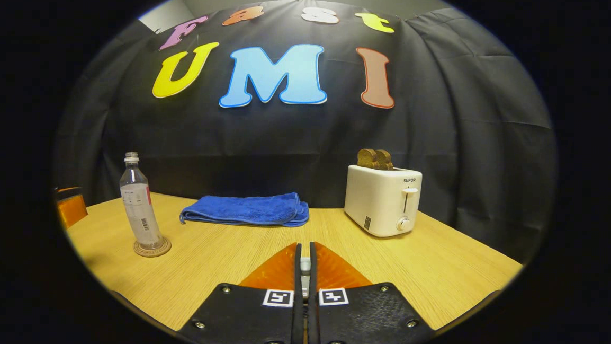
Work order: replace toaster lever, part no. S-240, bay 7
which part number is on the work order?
S-240

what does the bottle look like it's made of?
It looks like clear plastic.

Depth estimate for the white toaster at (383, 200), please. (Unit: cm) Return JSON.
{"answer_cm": 30.7}

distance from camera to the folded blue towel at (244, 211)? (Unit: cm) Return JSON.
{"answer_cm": 40.7}

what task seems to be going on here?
It looks like a tabletop manipulation setup, possibly about to handle the toast, but the gripper isn't holding anything yet.

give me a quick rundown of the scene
A black gripper with orange fingers points out over a light wood table holding a bottle on a coaster, a folded blue towel and a white toaster with bread sticking out. Behind it is a black curtain with colorful letters reading "Fast UMI".

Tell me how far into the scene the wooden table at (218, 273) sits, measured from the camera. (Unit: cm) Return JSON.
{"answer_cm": 18.8}

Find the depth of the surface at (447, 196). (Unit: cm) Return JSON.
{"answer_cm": 46.2}

